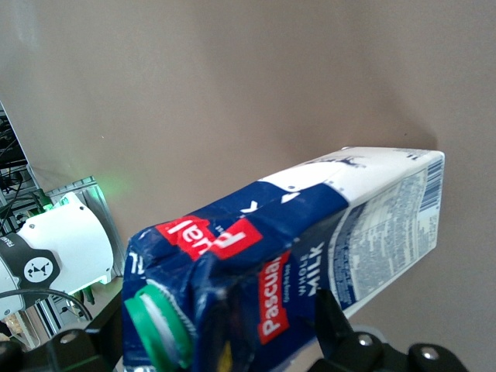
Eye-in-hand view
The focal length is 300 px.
Input: To reach the carton @ [310, 232], does the green cap @ [155, 322] need to go left or right, judging by the image?
Output: right
Input: Compared with the carton @ [310, 232], is the green cap @ [155, 322] down or up in the picture?
Output: down
